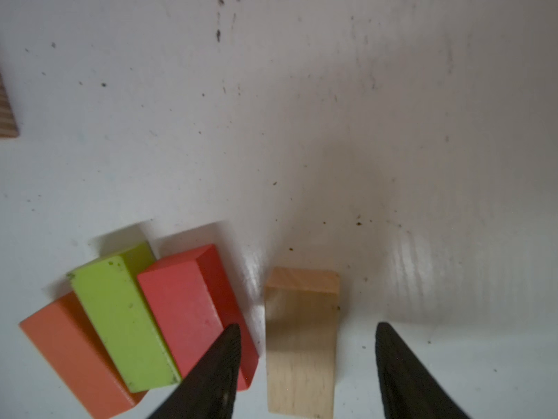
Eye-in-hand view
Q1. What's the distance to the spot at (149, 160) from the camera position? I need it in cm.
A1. About 10.5 centimetres.

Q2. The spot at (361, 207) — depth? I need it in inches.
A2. About 3.7 inches.

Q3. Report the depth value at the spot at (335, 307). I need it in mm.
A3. About 89 millimetres.

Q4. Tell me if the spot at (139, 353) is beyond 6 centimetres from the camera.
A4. Yes.

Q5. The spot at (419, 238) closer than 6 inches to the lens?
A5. Yes.

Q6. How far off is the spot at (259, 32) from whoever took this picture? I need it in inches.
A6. About 3.4 inches.

